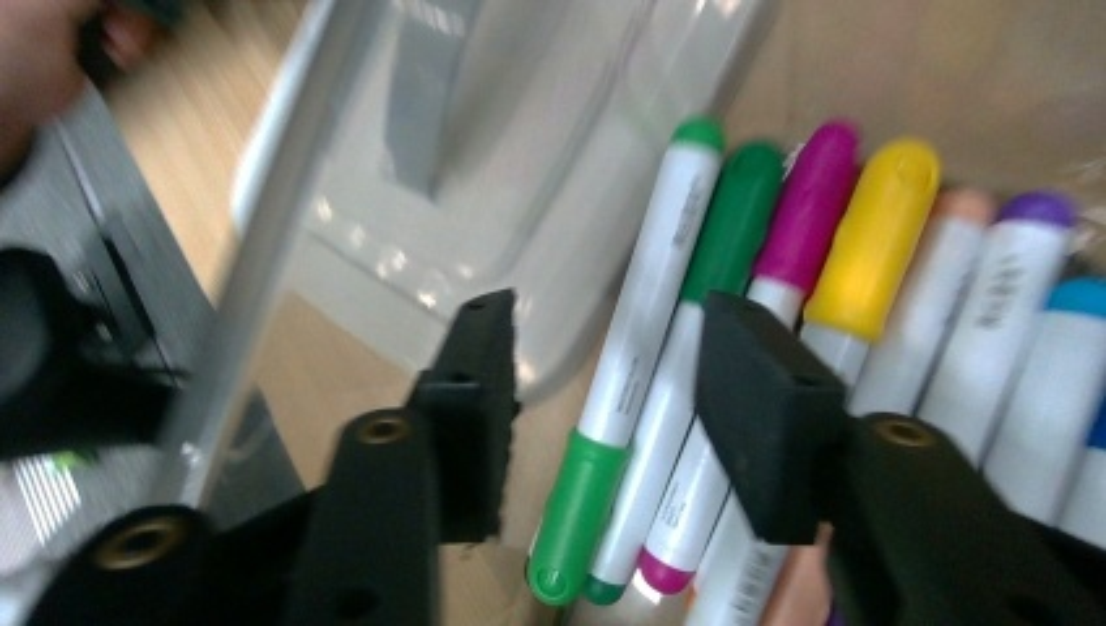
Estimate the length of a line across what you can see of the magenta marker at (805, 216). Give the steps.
Real span ~ 4.6 cm
Endpoints: (778, 285), (843, 123)
Span in pixels = sqrt((843 - 778)**2 + (285 - 123)**2) = 175 px
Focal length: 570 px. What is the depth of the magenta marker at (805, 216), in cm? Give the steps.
Depth = focal length * real span / span in pixels = 570 * 4.6 / 175 = 15.0 cm
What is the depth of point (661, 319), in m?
0.150
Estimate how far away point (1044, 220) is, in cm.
13.3
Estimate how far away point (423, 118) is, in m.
0.203
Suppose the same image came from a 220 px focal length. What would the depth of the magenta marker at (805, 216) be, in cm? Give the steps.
Depth = focal length * real span / span in pixels = 220 * 4.6 / 175 = 5.8 cm
